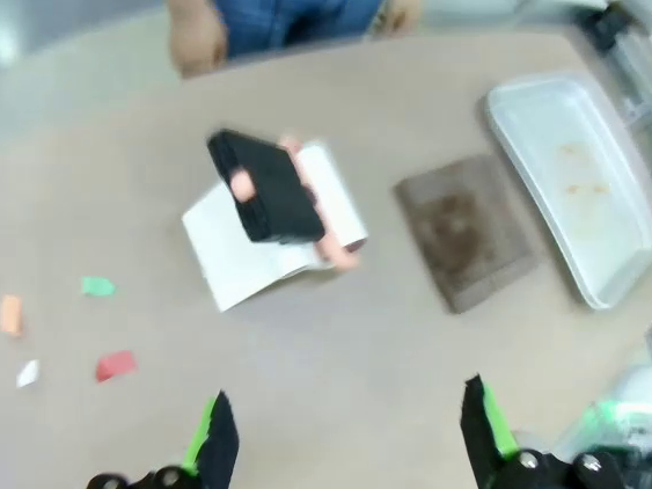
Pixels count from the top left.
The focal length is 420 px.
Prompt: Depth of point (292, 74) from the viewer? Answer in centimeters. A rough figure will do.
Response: 48

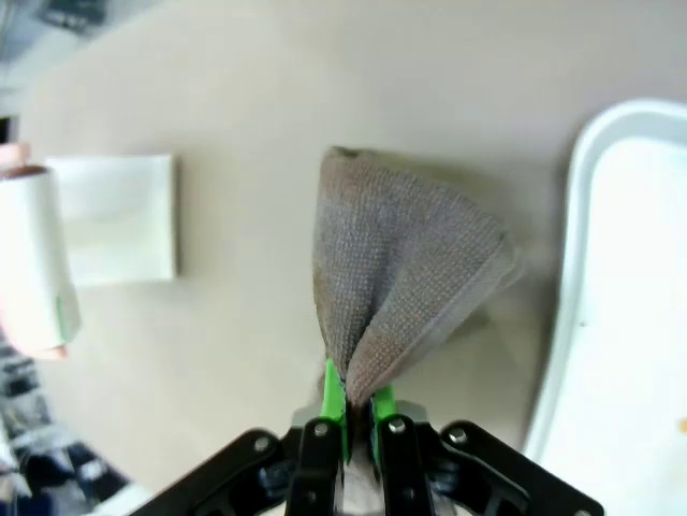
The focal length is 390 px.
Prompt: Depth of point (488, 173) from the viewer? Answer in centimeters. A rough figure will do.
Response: 21

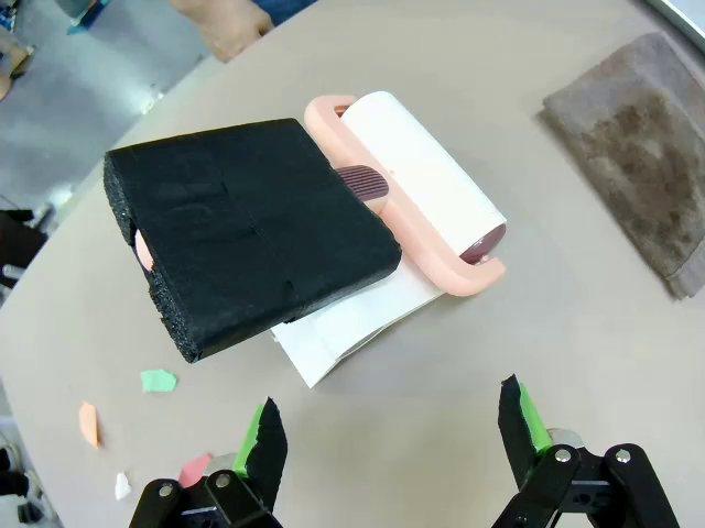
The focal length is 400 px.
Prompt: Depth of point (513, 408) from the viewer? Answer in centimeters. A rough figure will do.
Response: 11

